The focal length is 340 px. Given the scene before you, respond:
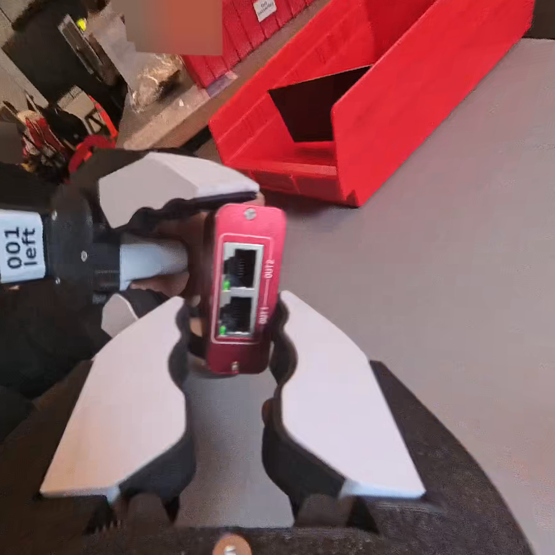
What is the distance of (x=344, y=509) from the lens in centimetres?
6.1

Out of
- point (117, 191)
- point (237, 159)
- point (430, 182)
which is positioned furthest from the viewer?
point (237, 159)

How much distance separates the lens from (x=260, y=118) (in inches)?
18.32

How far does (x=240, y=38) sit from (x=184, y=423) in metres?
0.863

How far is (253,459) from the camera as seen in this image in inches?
8.64

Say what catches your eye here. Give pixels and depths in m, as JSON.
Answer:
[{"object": "red plastic bin", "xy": [395, 95], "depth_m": 0.318}, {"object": "switch", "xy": [242, 289], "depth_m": 0.119}]

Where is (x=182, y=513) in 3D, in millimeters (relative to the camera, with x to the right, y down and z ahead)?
(-68, 168, 212)

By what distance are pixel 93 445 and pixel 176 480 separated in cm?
1.9

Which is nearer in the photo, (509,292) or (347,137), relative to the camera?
(509,292)

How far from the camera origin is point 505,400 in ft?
0.620

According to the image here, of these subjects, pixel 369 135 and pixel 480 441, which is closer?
pixel 480 441

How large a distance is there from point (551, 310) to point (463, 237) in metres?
0.080

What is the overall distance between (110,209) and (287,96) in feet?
1.141

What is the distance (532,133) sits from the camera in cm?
31.7

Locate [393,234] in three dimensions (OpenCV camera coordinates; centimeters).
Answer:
(9.6, -3.4, 31.0)

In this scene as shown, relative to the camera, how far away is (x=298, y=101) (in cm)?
43.9

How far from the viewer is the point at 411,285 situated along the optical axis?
26.5 cm

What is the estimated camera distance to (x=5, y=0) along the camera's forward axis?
15.620 feet
